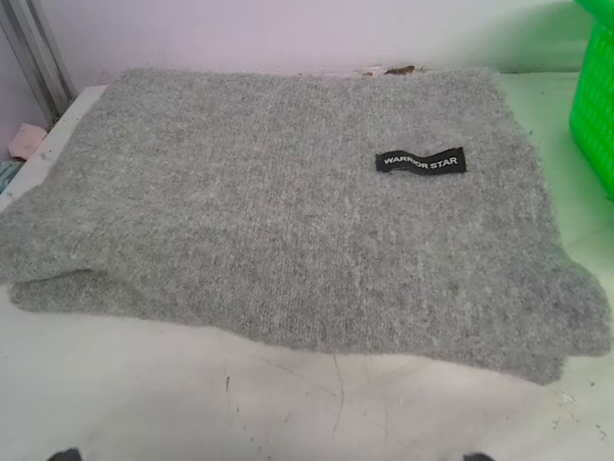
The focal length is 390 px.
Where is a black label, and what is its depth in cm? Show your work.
Position in the image: (445, 162)
Edges: (376, 164), (463, 160)
Span in pixels = sqrt((463 - 376)**2 + (164 - 160)**2) = 87 px
Real span ~ 4.8 cm
Depth = focal length * real span / span in pixels = 390 * 4.8 / 87 = 21.5 cm
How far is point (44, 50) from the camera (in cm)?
37.5
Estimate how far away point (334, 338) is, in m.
0.171
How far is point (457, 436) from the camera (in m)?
0.166
